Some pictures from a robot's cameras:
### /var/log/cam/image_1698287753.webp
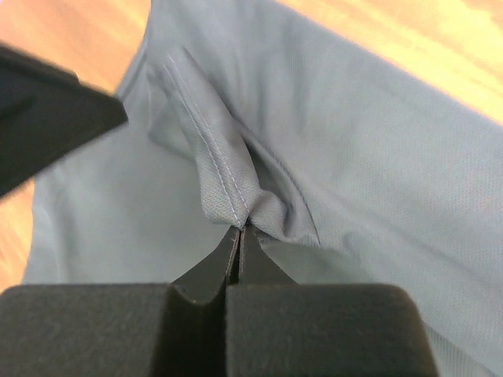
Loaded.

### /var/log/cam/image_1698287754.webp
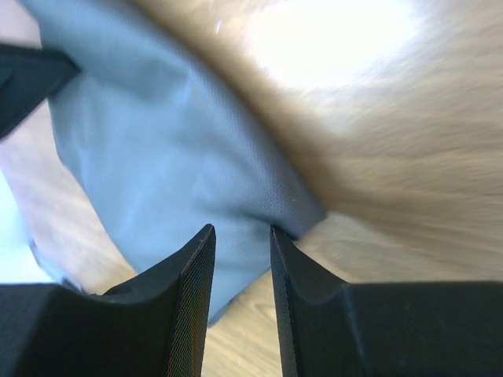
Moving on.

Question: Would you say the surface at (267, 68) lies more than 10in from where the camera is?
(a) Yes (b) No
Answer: b

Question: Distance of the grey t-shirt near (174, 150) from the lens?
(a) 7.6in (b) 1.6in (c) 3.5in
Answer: a

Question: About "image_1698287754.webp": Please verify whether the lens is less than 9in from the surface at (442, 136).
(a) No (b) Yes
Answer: b

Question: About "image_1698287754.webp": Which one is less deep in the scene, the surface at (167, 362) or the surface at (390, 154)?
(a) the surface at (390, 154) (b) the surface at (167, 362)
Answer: b

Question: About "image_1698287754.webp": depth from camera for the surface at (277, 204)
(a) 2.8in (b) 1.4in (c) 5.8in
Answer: c

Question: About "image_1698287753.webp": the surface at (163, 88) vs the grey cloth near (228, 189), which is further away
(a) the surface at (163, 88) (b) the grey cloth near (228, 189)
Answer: a

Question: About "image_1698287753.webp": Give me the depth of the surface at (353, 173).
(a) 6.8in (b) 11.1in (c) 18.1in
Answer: a

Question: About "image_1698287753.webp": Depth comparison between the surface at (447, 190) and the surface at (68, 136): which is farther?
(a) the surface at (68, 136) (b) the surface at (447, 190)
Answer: b

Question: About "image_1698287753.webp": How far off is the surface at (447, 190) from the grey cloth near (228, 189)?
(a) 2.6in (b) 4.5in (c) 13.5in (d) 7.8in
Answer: b

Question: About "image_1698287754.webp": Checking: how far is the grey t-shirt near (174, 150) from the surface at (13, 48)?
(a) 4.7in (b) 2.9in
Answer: a

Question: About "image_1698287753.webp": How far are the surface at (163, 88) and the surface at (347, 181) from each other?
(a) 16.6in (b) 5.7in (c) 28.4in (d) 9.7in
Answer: b

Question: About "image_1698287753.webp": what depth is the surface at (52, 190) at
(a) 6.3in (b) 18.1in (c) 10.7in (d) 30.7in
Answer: c

